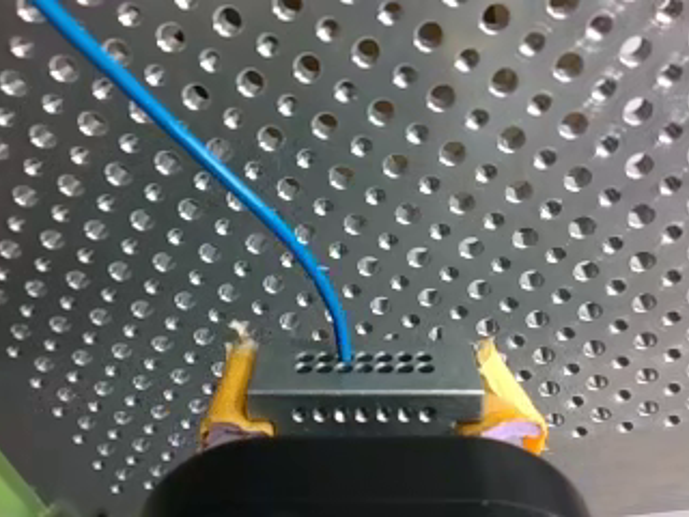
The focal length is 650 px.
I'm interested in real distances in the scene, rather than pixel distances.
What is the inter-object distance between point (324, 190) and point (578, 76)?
93mm

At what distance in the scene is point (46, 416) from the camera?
1.058 ft

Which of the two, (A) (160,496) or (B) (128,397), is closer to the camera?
(A) (160,496)

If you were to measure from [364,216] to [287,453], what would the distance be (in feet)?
0.533

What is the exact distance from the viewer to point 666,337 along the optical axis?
261 millimetres

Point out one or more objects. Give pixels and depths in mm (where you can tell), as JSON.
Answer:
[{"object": "grey connector block", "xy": [369, 401], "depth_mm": 119}, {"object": "perforated table", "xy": [593, 216], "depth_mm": 234}, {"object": "blue cable", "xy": [220, 175]}]

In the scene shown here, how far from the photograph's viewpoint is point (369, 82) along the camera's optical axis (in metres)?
0.215

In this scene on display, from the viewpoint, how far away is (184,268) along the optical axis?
26.3 centimetres

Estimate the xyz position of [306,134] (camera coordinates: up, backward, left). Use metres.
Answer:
(0.043, -0.227, 0.013)

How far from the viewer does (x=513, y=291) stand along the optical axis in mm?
256

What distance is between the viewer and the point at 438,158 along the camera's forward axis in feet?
0.745

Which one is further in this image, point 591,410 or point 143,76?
point 591,410

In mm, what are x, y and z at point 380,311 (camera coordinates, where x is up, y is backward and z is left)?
(-22, -269, -15)

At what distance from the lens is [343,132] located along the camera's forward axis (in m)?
0.225

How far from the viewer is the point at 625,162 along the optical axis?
22.2 cm

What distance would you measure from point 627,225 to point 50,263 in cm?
22.6

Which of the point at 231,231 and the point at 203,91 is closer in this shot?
the point at 203,91
